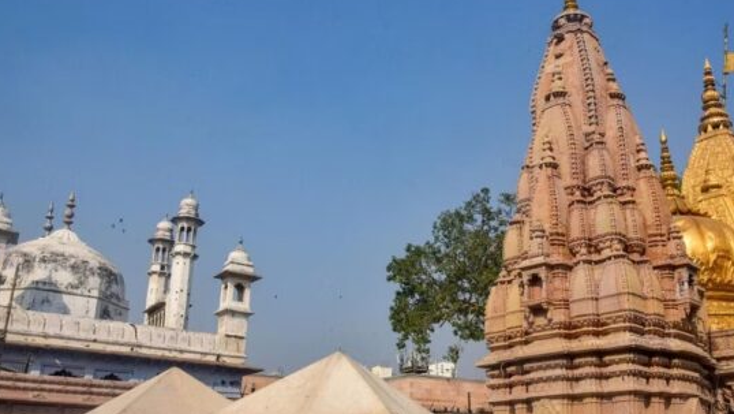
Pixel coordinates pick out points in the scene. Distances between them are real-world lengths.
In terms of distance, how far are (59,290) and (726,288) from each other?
3244 centimetres

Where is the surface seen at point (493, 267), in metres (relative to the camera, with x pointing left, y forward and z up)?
(-5.37, 32.00, -2.55)

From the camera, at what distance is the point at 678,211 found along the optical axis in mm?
25946

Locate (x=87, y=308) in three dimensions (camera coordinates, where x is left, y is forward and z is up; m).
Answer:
(14.86, 41.08, -5.40)

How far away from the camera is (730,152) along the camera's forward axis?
3347cm

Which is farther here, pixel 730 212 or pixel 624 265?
pixel 730 212

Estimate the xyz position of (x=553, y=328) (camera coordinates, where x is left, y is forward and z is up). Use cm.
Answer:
(-484, 1943, -315)

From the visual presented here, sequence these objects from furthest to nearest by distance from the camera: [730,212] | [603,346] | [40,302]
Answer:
1. [40,302]
2. [730,212]
3. [603,346]

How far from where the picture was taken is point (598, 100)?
78.0ft

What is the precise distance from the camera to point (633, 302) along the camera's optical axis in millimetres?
18509

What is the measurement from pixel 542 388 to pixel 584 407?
1.21 meters

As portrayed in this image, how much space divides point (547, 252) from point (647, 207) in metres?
3.57

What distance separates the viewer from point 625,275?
61.8ft

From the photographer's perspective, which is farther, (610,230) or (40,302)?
(40,302)

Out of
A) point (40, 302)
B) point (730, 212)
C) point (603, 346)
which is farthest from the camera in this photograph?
point (40, 302)

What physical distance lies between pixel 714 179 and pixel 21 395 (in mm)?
28945

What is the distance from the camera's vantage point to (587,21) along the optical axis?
84.9ft

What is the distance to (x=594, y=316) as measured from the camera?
61.9ft

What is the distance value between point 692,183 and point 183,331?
79.1ft

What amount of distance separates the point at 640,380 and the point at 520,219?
21.3ft

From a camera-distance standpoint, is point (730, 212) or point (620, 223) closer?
point (620, 223)

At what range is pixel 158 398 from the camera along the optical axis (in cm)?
1496

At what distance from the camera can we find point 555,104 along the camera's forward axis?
77.4ft
